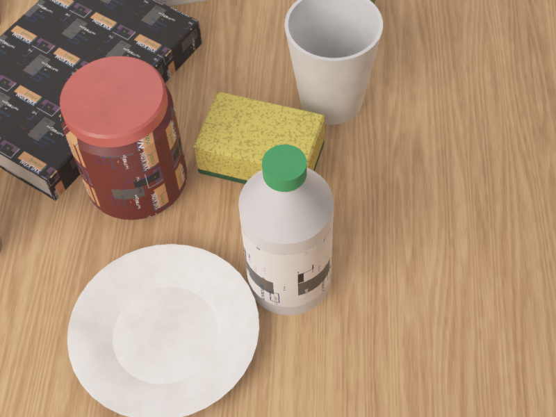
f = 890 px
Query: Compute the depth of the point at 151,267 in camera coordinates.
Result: about 28.7 inches
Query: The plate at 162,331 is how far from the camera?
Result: about 27.8 inches
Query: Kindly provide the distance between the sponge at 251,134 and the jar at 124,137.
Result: about 5.2 inches
